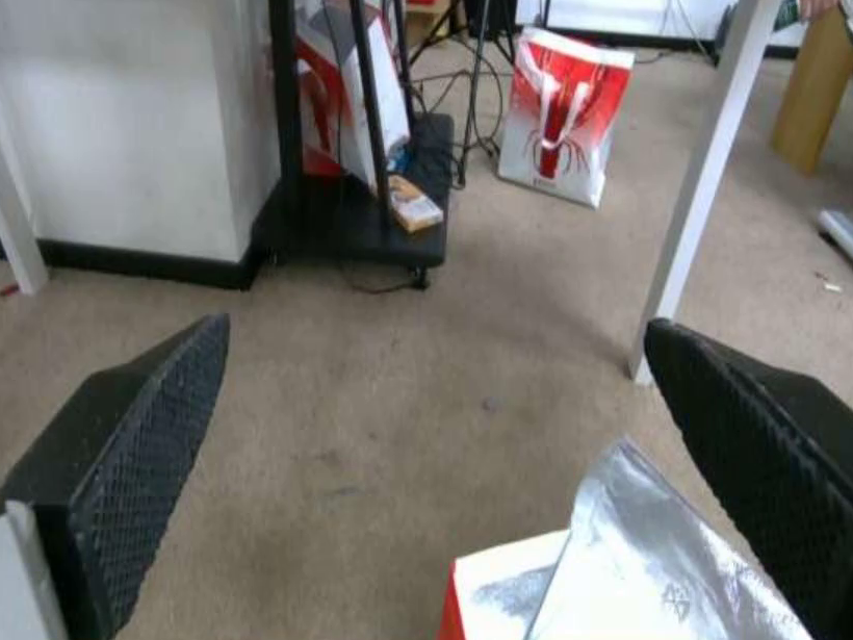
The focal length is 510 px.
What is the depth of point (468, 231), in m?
1.265
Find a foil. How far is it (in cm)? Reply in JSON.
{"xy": [645, 579], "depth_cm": 40.3}
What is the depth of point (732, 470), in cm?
9.3
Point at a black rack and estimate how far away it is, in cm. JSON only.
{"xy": [315, 218], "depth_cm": 112.1}
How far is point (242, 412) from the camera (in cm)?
83.7
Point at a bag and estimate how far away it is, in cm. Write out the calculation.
Location: (568, 82)
Edge pixels: (508, 104), (610, 128)
Apparent size = √((610 − 508)² + (128 − 104)²) = 105 px
Actual size ≈ 26.8 cm
Depth = focal length × actual size ÷ apparent size = 510 × 26.8 ÷ 105 = 130.2 cm
